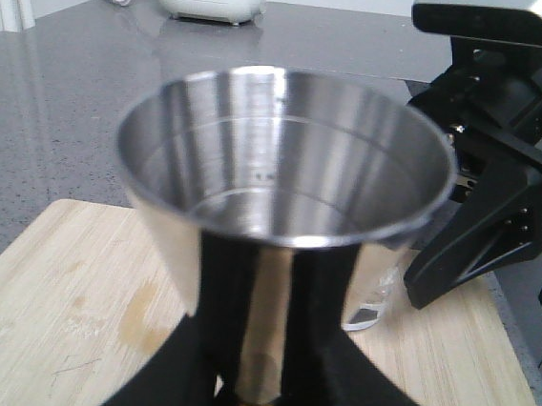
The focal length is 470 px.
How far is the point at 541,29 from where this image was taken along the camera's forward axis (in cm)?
20.5

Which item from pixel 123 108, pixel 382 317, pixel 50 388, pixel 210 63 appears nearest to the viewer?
pixel 50 388

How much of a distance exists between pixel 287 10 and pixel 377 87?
567mm

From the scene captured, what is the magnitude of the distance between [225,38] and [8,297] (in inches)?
27.20

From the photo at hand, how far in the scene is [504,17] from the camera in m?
0.210

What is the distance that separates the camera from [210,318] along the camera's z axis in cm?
7.1

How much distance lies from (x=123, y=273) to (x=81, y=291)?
2.4cm

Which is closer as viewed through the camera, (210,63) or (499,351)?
(499,351)

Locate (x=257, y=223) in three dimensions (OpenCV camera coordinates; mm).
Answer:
(-3, 5, 116)

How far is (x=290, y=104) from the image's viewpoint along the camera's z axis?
0.335ft

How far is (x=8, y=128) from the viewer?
44.4cm

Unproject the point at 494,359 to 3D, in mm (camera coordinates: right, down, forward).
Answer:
(110, 77, 238)

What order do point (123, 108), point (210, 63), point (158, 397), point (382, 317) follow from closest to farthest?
point (158, 397), point (382, 317), point (123, 108), point (210, 63)

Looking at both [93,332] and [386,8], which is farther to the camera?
[386,8]

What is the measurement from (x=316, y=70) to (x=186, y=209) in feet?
2.160

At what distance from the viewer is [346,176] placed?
105 millimetres

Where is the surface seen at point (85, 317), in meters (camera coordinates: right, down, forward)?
(-0.092, 0.057, 0.234)

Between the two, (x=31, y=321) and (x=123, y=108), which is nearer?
(x=31, y=321)

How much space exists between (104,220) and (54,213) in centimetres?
3.2

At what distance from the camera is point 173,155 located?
0.096 meters

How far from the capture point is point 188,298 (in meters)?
0.074

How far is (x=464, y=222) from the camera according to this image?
21.7 cm

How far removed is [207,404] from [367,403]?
0.077ft
